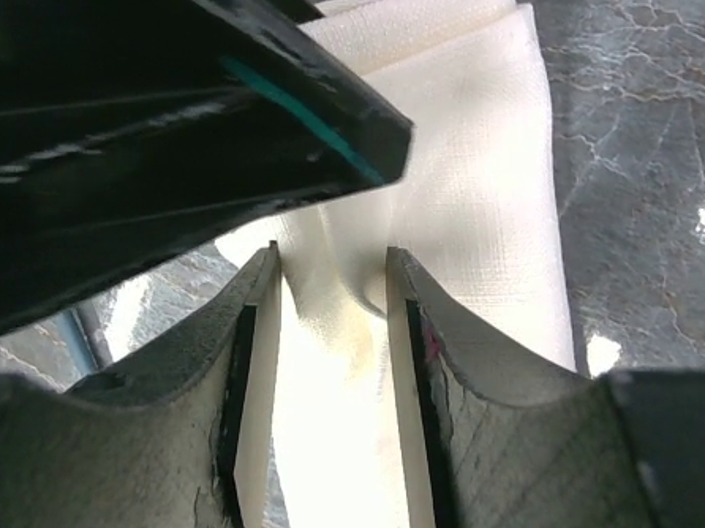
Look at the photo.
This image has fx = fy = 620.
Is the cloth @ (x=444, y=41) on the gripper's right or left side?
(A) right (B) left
(A)
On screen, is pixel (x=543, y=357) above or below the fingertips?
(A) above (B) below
(B)
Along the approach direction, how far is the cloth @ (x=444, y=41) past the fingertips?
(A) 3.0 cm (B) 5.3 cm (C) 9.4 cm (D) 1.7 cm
(A)
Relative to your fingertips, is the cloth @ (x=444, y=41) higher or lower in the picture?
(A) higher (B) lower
(A)
